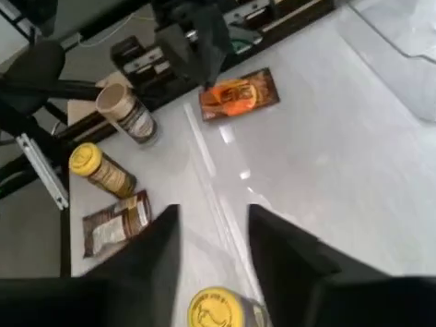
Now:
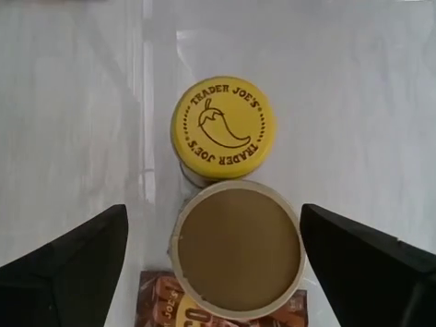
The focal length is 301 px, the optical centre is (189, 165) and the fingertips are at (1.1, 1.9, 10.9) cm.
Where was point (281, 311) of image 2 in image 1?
out of view
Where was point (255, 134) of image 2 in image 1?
[227, 318]
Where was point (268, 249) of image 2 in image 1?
out of view
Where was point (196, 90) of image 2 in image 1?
[194, 301]
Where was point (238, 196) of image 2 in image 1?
out of view
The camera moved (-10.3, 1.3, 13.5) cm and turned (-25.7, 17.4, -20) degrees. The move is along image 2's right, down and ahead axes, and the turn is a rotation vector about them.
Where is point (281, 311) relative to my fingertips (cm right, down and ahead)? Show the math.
In image 1: out of view, so can't triangulate
Estimated depth ≈ 21.7 cm
Right of the camera = (x - centre x) * depth / focal length = (281 - 189) * 21.7 / 301 = 6.6 cm
Down from the camera = (y - centre y) * depth / focal length = (311 - 165) * 21.7 / 301 = 10.5 cm
Offset = (right, down, depth) - fingertips = (6.6, 10.5, 21.7) - (1.1, 1.9, 10.9) = (5.5, 8.6, 10.8) cm
Between the fingers? no
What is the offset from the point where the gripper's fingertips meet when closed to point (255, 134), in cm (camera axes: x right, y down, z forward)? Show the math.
In image 1: (227, 318)
Lens distortion: small
Without the rotation = (227, 318) rotated by (25.7, -17.4, 20) degrees = (108, 163)
Shift in x = 108 - 255 = -147 px
Pixels from centre = 108 - 189 = -81 px
Depth = (focal length * move right - pixels from centre * move ahead) / shift = (301 * (-10.3) - (-81) * 13.5) / (-147) = (-3100.3 - (-1093.5)) / (-147) = -2006.8 / (-147) = 13.7 cm
Right of the camera = (x - centre x) * depth / focal length = (255 - 189) * 13.7 / 301 = 3.0 cm
Down from the camera = (y - centre y) * depth / focal length = (134 - 165) * 13.7 / 301 = -1.4 cm
Offset = (right, down, depth) - fingertips = (3.0, -1.4, 13.7) - (1.1, 1.9, 10.9) = (1.9, -3.3, 2.8) cm
Between the fingers? no
